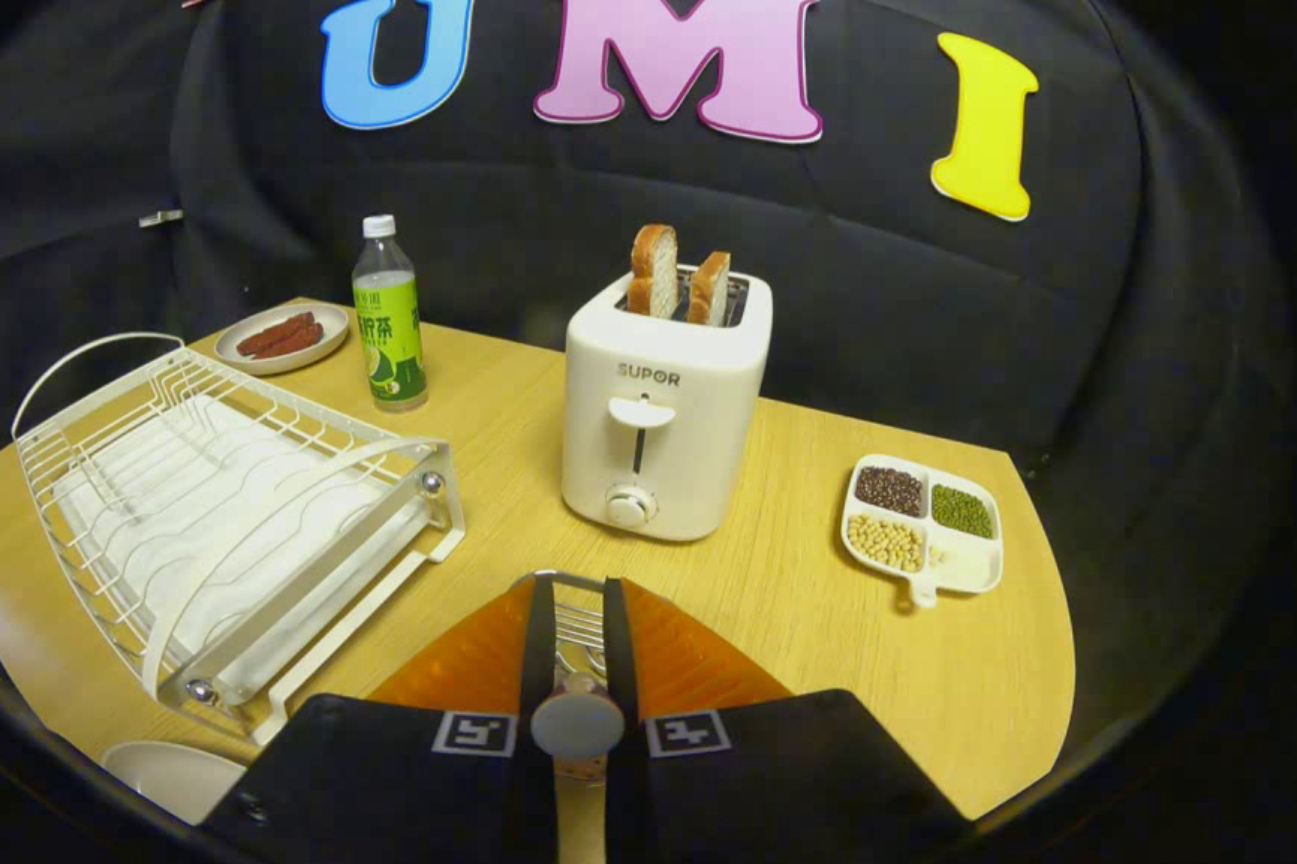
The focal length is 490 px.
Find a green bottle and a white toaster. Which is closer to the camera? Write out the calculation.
Green bottle: pixel (384, 271), depth: about 39.3 cm
White toaster: pixel (664, 373), depth: about 26.3 cm
Comparison: 26.3 < 39.3
Closer to the camera: white toaster
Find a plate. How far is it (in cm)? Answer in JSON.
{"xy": [330, 316], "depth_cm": 63.0}
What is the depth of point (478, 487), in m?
0.378
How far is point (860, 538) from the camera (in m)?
0.297
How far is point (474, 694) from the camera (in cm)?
7.8
